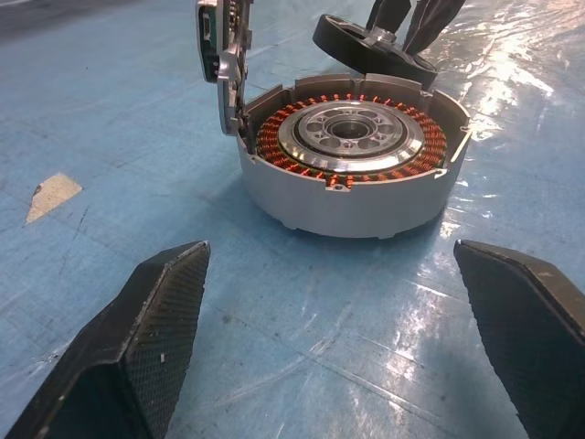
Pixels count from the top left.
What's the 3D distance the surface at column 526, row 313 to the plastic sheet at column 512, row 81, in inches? 9.5 in
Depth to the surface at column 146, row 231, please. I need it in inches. 6.0 in
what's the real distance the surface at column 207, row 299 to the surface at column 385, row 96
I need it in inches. 4.9 in
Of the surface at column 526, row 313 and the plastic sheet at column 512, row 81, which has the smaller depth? The surface at column 526, row 313
